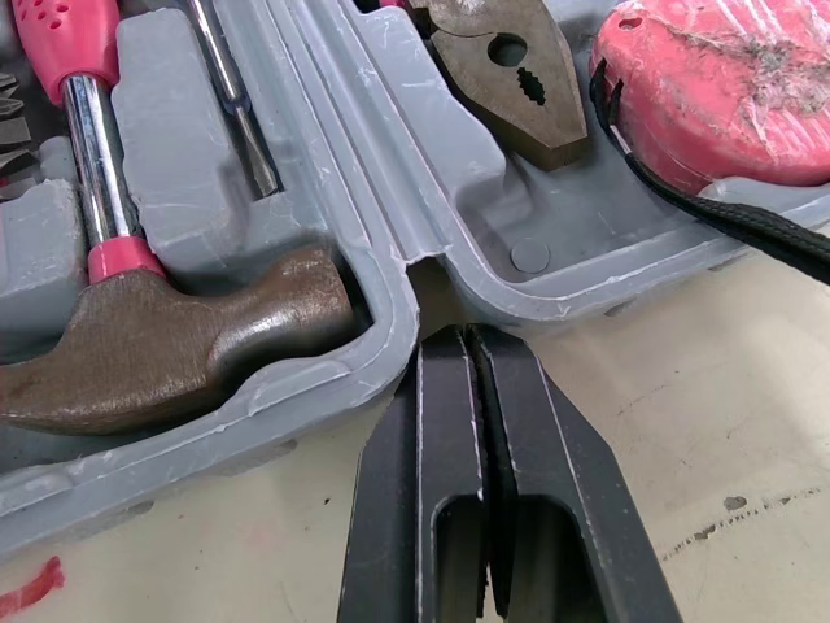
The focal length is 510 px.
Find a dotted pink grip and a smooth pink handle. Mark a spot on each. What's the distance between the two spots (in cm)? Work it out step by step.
Dotted pink grip: pixel (117, 256), depth ≈ 9.2 cm
Smooth pink handle: pixel (68, 35), depth ≈ 11.0 cm
Difference in the image plane ≈ 5.5 cm
Depth difference = 11.0 - 9.2 = 1.8 cm
Straight-line distance = √(difference in the image plane² + depth difference²) = √(5.5² + 1.8²) = 5.8 cm
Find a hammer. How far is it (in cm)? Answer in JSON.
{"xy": [148, 356], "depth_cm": 8.4}
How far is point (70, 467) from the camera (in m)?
0.074
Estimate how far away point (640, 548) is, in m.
0.055
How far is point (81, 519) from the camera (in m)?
0.071
